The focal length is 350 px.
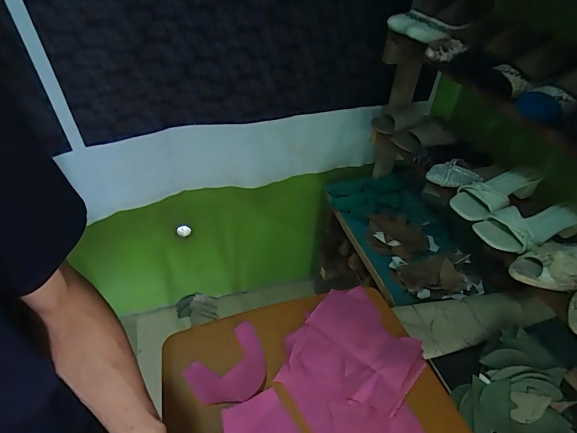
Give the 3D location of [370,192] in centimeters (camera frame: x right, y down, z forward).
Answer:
(27.5, -8.0, 117.2)

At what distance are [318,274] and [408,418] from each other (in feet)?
3.123

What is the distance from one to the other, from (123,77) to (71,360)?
73.1cm

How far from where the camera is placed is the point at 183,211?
1.285 meters

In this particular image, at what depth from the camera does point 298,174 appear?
123.6 cm

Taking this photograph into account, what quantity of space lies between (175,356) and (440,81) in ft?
2.832

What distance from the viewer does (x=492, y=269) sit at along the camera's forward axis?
90.8 centimetres

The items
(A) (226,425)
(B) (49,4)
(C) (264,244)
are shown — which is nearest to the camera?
(A) (226,425)

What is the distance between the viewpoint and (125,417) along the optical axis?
0.399 m

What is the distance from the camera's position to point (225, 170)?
1.145 meters

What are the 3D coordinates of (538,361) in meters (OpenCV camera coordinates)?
(0.493, 0.285, 0.683)

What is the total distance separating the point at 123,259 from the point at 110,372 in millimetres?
1068

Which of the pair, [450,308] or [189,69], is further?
[189,69]

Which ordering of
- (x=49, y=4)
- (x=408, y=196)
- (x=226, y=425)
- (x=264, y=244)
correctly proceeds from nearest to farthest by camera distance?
(x=226, y=425), (x=49, y=4), (x=408, y=196), (x=264, y=244)

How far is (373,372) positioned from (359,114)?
2.400 ft

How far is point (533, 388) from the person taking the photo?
2.244 ft

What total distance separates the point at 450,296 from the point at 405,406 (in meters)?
0.353

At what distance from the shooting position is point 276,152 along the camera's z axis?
1160 millimetres

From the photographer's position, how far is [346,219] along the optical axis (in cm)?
111.9

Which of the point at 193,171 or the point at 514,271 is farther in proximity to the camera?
the point at 193,171

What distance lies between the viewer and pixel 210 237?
1353mm

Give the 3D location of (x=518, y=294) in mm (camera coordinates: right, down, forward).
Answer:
(546, 185, 826)

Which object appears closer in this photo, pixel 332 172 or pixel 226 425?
pixel 226 425
